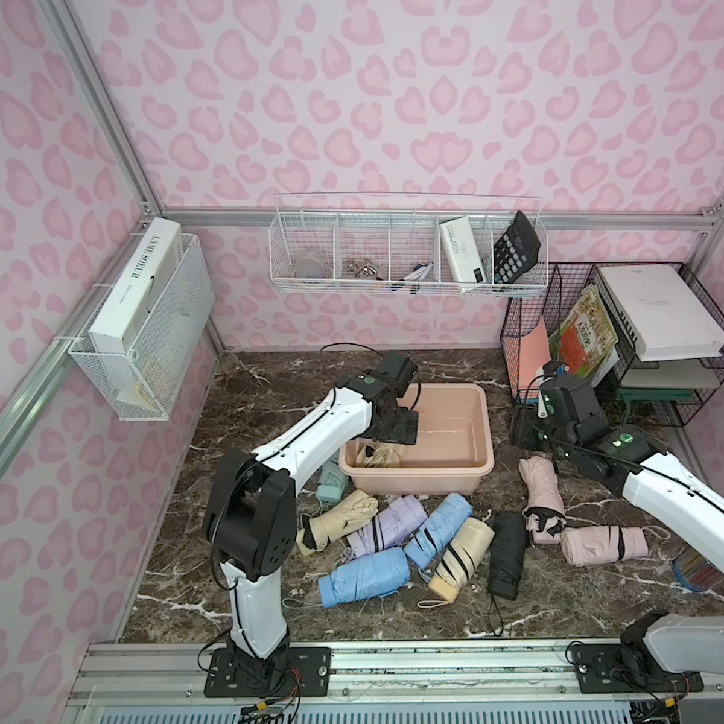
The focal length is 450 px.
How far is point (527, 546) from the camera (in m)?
0.873
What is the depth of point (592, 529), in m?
0.859
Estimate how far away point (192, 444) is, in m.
1.042
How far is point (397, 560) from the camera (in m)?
0.825
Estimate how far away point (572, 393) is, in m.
0.588
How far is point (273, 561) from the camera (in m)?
0.511
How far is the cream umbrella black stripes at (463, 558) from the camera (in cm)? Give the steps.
True size ≈ 16.2 cm
Edges: (440, 597), (486, 519)
Apparent size = √((486 − 440)² + (597 − 519)²) = 91 px
Distance = focal length × true size / apparent size = 450 × 16.2 / 91 = 80.1 cm
